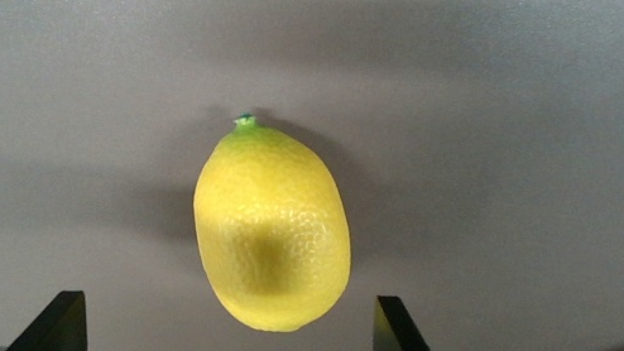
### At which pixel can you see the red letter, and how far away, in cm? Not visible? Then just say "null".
null

